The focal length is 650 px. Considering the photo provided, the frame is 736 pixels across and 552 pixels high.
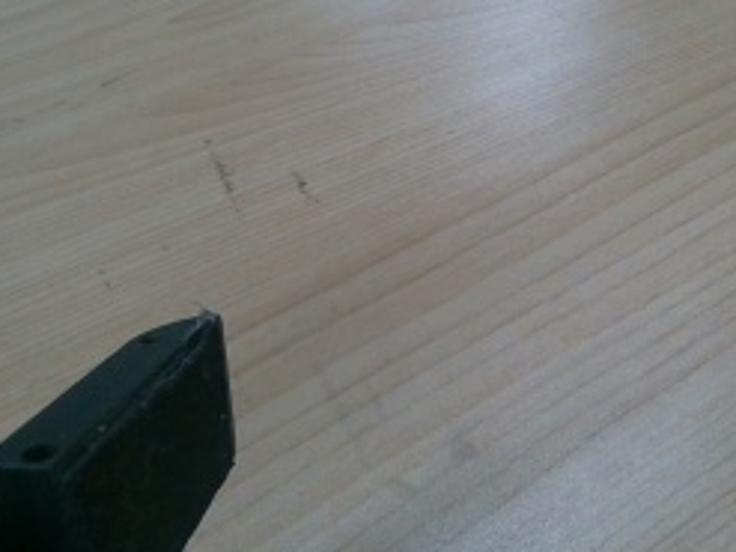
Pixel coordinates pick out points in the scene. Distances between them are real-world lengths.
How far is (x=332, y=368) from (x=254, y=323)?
0.026 meters

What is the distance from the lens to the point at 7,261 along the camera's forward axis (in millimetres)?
203

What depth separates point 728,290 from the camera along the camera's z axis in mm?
157

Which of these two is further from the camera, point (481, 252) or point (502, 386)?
point (481, 252)

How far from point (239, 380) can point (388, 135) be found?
0.094 m

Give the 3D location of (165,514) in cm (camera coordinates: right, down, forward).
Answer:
(-2.4, 2.8, 7.8)

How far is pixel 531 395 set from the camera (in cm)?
14.8

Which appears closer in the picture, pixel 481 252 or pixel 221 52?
pixel 481 252

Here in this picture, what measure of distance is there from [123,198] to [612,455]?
16.3 centimetres

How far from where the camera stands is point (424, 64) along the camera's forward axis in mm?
233

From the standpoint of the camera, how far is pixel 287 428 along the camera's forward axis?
0.506ft

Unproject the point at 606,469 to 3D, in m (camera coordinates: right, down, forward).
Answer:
(0.052, 0.042, 0.134)

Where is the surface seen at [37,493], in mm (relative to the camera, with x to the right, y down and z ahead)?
(-30, 20, 62)

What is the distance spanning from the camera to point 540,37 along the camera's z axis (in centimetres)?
23.4

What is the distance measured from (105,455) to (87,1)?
276 mm

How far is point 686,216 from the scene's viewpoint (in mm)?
173

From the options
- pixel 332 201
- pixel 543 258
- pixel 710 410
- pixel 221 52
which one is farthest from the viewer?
pixel 221 52

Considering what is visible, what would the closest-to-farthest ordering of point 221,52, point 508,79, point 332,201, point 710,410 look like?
1. point 710,410
2. point 332,201
3. point 508,79
4. point 221,52

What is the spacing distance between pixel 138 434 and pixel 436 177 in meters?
0.141

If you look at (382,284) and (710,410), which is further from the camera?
(382,284)

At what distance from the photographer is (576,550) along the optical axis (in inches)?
4.95

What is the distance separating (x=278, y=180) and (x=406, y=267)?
5.5 centimetres

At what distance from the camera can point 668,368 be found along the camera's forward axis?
146 millimetres
